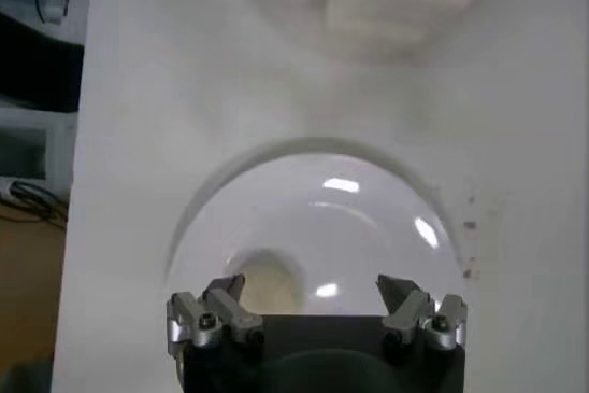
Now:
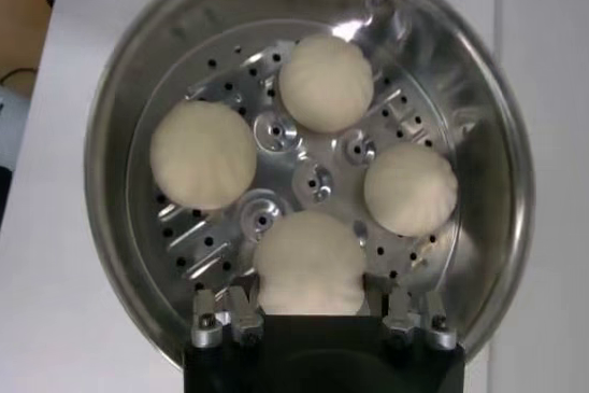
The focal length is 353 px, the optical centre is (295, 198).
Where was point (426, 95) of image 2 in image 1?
out of view
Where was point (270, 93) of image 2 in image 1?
out of view
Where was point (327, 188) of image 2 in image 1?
out of view
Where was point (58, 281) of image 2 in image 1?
[146, 21]
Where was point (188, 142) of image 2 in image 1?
out of view
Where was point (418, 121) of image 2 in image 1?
out of view
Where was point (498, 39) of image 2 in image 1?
out of view
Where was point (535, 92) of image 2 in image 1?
out of view
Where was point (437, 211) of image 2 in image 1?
out of view
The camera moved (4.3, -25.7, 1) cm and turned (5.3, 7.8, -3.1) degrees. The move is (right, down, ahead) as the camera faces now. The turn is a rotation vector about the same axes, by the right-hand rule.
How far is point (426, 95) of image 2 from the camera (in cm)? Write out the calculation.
In image 1: out of view, so can't triangulate
Depth ~ 31.2 cm
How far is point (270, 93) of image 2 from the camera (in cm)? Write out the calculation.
In image 1: out of view, so can't triangulate
Depth ~ 29.2 cm
